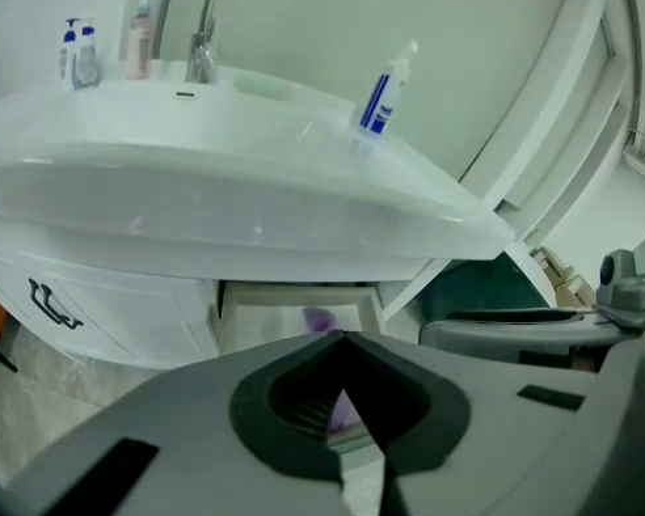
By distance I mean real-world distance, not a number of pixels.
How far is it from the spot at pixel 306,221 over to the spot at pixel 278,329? 258 millimeters.
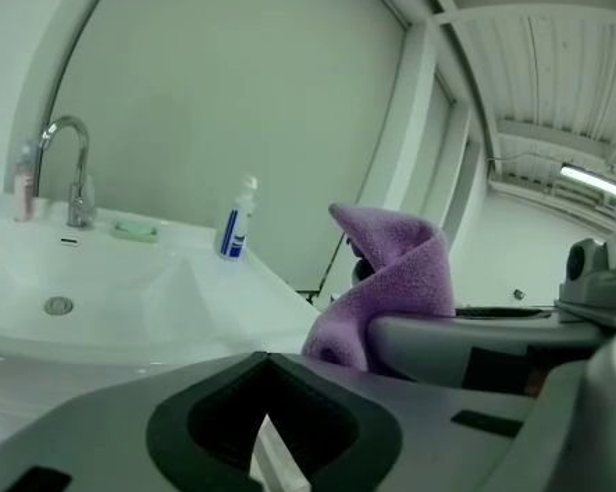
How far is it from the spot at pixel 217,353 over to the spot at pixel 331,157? 1101 millimeters.
